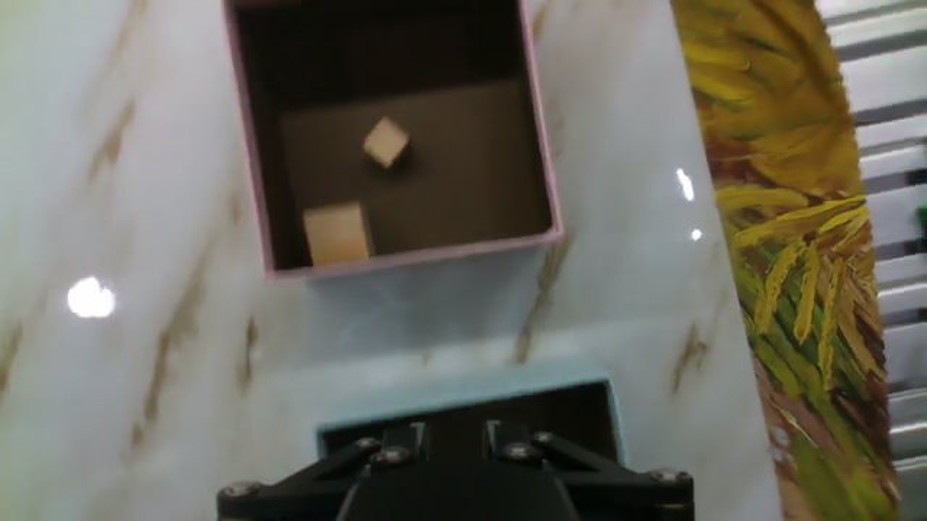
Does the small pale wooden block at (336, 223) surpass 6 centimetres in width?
Nope.
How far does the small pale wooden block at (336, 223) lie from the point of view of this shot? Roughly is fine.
35 centimetres.
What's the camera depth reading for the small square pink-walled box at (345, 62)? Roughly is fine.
38 centimetres.
